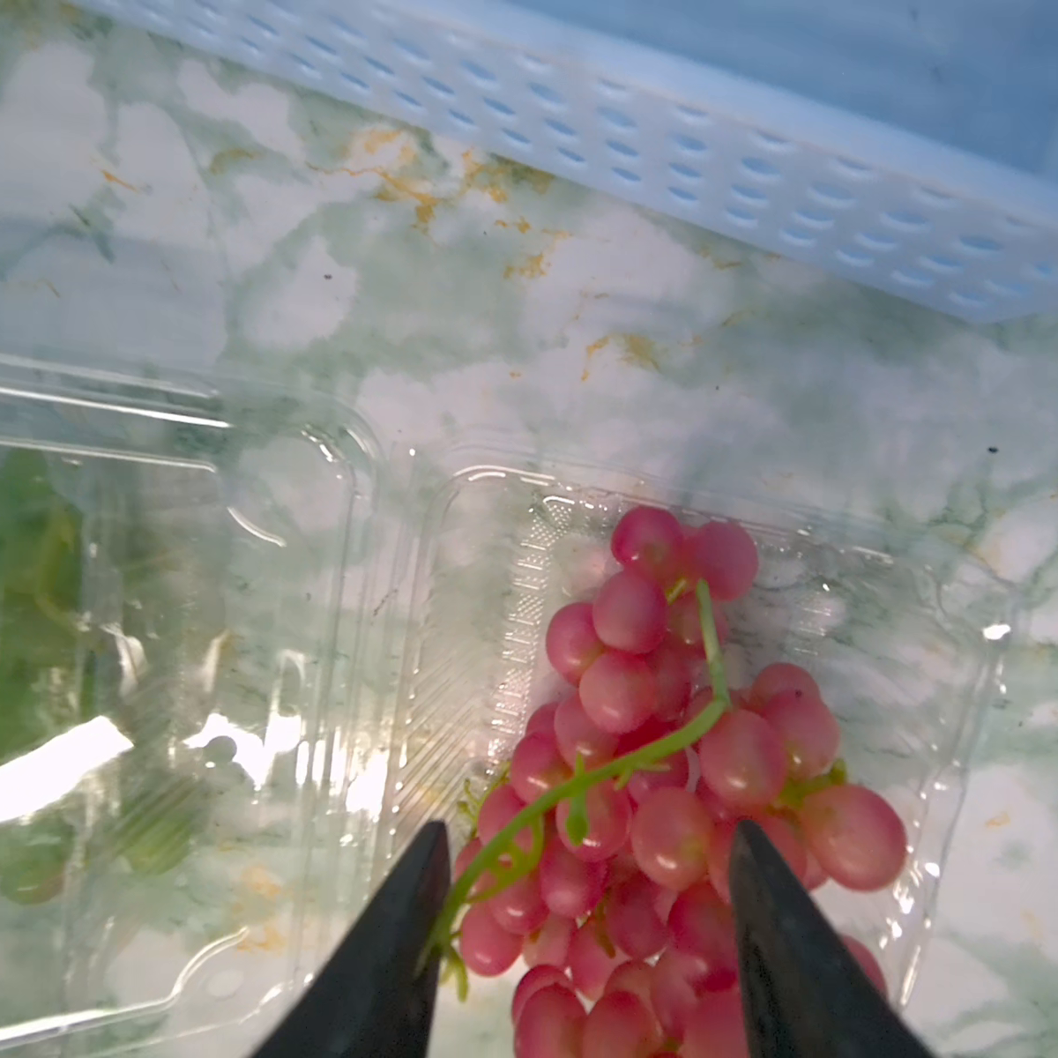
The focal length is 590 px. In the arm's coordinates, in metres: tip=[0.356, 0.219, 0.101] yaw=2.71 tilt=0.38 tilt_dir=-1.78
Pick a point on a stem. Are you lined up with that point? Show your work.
Stem: at (678, 740)
Going straight down, the gripper lands at: (593, 726)
Offset right in the image ≈ 0.019 m
Offset up in the image ≈ 0.001 m
Image right, in the arm's axes = (cos(yaw), sin(yaw)) = (cos(2.71), sin(2.71)) = (-0.908, 0.418)
Image up, in the arm's axes = (-sin(yaw), cos(yaw)) = (-0.418, -0.908)
Move = offset right · image right + offset up · image up = 0.019 · (-0.908, 0.418) + 0.001 · (-0.418, -0.908) = (-0.018, 0.007) m
Target = tip + move = (0.356, 0.219) + (-0.018, 0.007) = (0.338, 0.226) m
Length of the move = √((-0.018)² + 0.007²) = 0.019 m
Lined up (within 0.02 m)? 0.019 < 0.02, so yes
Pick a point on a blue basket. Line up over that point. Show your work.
Blue basket: at (755, 112)
Going straight down, the gripper lands at: (593, 726)
Offset right in the image ≈ 0.026 m
Offset up in the image ≈ 0.110 m
Image right, in the arm's axes = (cos(yaw), sin(yaw)) = (cos(2.71), sin(2.71)) = (-0.908, 0.418)
Image up, in the arm's axes = (-sin(yaw), cos(yaw)) = (-0.418, -0.908)
Move = offset right · image right + offset up · image up = 0.026 · (-0.908, 0.418) + 0.110 · (-0.418, -0.908) = (-0.070, -0.089) m
Target = tip + move = (0.356, 0.219) + (-0.070, -0.089) = (0.286, 0.130) m
Length of the move = √((-0.070)² + (-0.089)²) = 0.113 m
Lined up before the move (within 0.02 m)? 0.113 ≥ 0.02, so no
